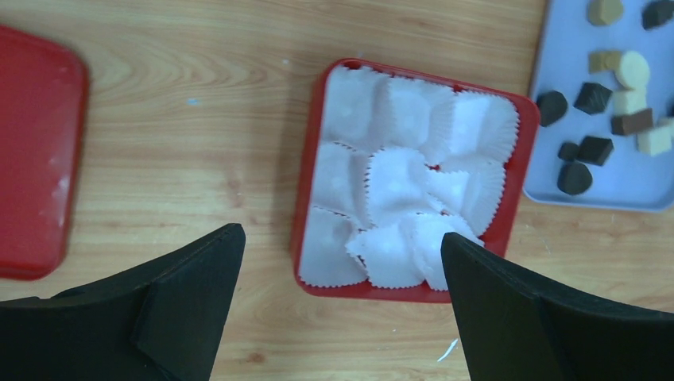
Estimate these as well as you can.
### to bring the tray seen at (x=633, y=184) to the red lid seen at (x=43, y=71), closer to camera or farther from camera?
closer

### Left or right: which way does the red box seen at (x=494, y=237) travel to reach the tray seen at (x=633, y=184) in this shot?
right

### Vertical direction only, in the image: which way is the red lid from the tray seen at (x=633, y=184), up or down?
up

